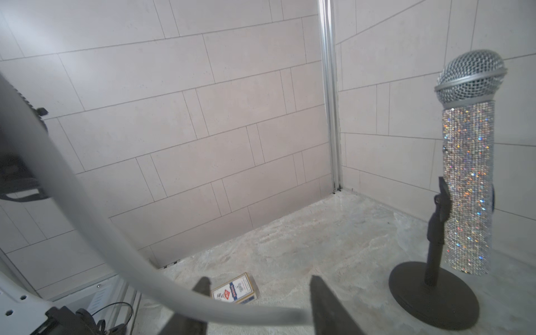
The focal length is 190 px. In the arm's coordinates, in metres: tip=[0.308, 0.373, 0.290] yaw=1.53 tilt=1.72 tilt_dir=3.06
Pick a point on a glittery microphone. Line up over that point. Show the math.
Glittery microphone: at (467, 188)
Spot straight below the gripper: below the picture
Gap right in the picture ~ 0.220 m
Gap up in the picture ~ 0.118 m
Picture right, in the arm's axes = (cos(yaw), sin(yaw)) = (cos(1.53), sin(1.53)) = (0.041, 0.999)
Picture up, in the arm's axes = (-sin(yaw), cos(yaw)) = (-0.999, 0.041)
Move = gap right * picture right + gap up * picture up = 0.220 * (0.041, 0.999) + 0.118 * (-0.999, 0.041) = (-0.109, 0.225) m
Target = tip + move = (0.308, 0.373) + (-0.109, 0.225) = (0.199, 0.598) m
Length of the move = sqrt((-0.109)**2 + 0.225**2) = 0.250 m
Lined up to begin with (within 0.02 m)? 0.250 >= 0.02, so no
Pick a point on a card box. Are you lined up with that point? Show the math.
Card box: at (234, 290)
Spot straight below the gripper: below the picture
Gap right in the picture ~ -0.118 m
Gap up in the picture ~ 0.247 m
Picture right, in the arm's axes = (cos(yaw), sin(yaw)) = (cos(1.53), sin(1.53)) = (0.041, 0.999)
Picture up, in the arm's axes = (-sin(yaw), cos(yaw)) = (-0.999, 0.041)
Move = gap right * picture right + gap up * picture up = -0.118 * (0.041, 0.999) + 0.247 * (-0.999, 0.041) = (-0.252, -0.108) m
Target = tip + move = (0.308, 0.373) + (-0.252, -0.108) = (0.056, 0.265) m
Length of the move = sqrt((-0.252)**2 + (-0.108)**2) = 0.274 m
Lined up (within 0.02 m)? 0.274 >= 0.02, so no
